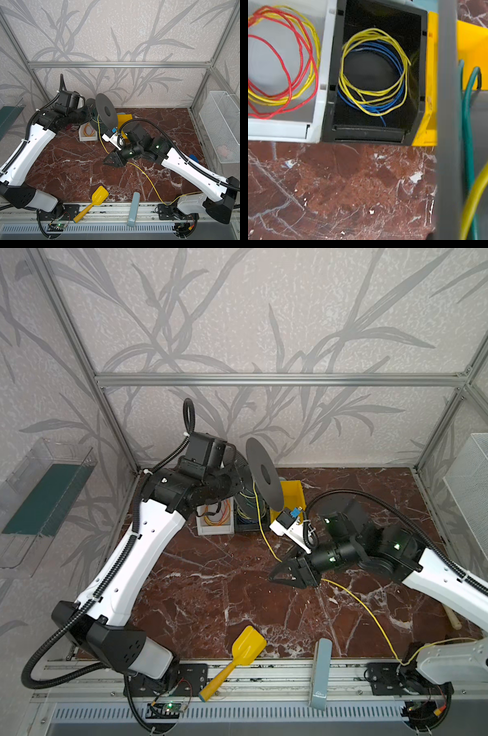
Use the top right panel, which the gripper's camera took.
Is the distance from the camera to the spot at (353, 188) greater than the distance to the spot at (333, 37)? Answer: Yes
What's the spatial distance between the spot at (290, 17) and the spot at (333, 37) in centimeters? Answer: 5.5
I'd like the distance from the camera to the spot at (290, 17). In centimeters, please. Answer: 35.5
